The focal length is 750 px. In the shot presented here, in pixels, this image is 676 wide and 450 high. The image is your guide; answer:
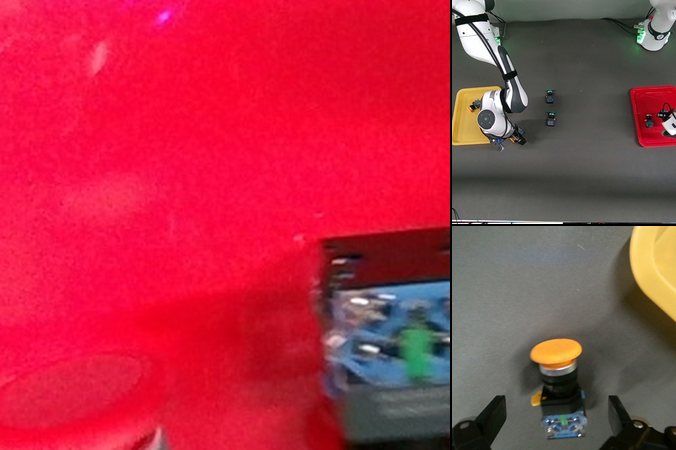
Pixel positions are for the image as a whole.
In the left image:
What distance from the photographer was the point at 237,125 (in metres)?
0.17

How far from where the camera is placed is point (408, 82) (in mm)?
168

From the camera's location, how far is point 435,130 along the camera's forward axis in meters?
0.17

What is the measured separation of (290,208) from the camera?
0.18 meters

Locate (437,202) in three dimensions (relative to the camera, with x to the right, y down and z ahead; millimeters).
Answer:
(49, -5, 178)

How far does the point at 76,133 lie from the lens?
16.8cm

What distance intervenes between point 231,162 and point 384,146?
0.03 metres

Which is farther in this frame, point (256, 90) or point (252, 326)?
point (252, 326)

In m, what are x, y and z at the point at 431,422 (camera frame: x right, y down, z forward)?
(0.045, 0.044, 0.164)

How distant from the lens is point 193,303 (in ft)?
0.60

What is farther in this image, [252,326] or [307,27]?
[252,326]

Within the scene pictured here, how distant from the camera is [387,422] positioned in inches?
6.45

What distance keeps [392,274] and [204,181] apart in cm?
4.7

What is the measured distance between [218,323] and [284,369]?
22 mm

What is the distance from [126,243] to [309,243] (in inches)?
1.70

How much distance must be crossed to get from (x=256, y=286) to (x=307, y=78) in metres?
0.05

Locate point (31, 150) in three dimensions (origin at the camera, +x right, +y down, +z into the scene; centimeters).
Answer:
(-4.3, -1.6, 16.8)

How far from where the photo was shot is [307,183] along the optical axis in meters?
0.17

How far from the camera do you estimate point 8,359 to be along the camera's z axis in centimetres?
18.7

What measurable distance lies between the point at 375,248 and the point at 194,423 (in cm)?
6.8
